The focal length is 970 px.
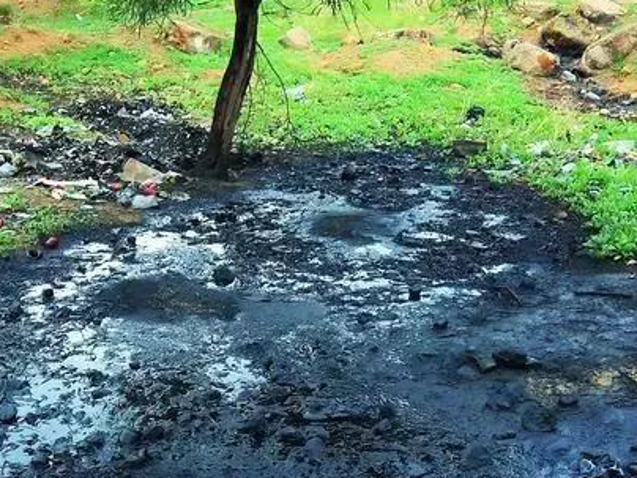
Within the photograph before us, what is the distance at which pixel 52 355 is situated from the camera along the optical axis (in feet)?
22.2

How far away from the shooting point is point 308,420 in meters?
5.80

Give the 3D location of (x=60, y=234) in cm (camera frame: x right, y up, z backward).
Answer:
(-252, 4, -937)

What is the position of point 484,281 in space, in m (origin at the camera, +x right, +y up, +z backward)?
(1.39, -0.37, -8.24)

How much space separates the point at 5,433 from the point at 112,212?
15.3 feet

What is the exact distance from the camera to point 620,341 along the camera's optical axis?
688 cm

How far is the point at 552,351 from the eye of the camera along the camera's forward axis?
6.75 metres

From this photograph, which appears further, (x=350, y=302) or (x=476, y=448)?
(x=350, y=302)

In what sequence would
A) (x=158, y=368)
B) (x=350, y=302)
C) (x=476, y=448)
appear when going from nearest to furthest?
(x=476, y=448)
(x=158, y=368)
(x=350, y=302)

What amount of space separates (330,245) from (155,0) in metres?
3.26

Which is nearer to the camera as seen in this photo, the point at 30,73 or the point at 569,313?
the point at 569,313

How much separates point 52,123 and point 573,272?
7723mm

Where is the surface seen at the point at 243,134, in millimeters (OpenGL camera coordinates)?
(-1057, 1431, -13651)

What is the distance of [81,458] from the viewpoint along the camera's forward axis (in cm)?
539

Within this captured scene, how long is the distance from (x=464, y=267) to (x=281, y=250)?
5.59 ft

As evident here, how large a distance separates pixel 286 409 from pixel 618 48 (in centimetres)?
1396

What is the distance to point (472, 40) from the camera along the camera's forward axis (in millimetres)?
20796

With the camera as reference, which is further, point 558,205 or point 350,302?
point 558,205

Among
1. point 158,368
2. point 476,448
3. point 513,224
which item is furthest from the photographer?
point 513,224

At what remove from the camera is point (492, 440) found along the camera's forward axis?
557 centimetres

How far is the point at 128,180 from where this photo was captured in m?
11.0

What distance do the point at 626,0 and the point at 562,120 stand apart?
9.16 metres

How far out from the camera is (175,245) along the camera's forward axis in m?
9.22
